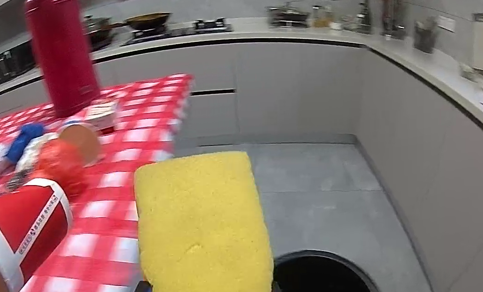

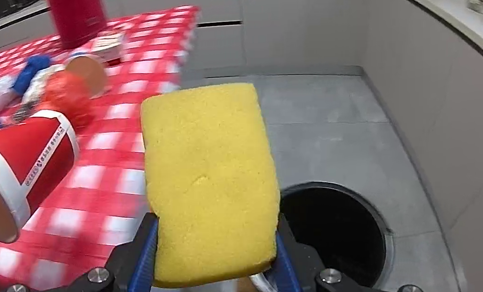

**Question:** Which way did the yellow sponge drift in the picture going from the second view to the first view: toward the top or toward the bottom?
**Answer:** Toward the bottom.

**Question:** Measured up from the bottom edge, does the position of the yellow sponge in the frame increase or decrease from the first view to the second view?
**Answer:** Increase.

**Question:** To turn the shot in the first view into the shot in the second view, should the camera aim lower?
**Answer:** Yes.

